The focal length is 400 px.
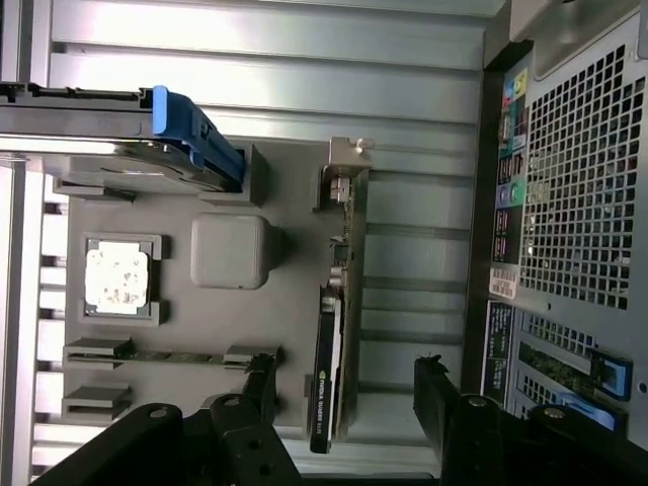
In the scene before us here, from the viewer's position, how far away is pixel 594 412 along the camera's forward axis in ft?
0.532

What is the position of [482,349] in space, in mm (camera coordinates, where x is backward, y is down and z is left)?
(-282, 72, -113)

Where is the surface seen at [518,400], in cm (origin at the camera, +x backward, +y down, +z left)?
(-26.8, 10.3, -13.3)

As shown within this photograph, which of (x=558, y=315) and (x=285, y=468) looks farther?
(x=558, y=315)

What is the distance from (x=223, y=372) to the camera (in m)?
0.267

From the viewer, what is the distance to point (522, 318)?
0.890 ft

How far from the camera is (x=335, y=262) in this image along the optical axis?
224mm

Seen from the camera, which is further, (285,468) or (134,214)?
(134,214)

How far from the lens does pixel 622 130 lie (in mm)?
162

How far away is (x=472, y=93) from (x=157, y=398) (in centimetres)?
32.4

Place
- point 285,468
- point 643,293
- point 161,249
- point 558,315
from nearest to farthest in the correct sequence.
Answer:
point 285,468, point 643,293, point 558,315, point 161,249

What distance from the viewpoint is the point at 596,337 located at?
17.0 centimetres

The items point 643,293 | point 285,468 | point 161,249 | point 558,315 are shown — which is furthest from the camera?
point 161,249

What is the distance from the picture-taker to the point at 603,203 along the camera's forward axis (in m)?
0.171

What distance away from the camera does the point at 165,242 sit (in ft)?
0.943

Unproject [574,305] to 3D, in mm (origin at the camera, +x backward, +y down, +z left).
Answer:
(-186, 27, -119)

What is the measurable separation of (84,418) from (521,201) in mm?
323

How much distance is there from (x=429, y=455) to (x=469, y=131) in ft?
0.804

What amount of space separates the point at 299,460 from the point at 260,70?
0.295 metres

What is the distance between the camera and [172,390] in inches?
11.52

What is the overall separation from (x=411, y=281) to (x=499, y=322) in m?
0.067

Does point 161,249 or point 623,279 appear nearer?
point 623,279

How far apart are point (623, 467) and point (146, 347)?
28.7cm
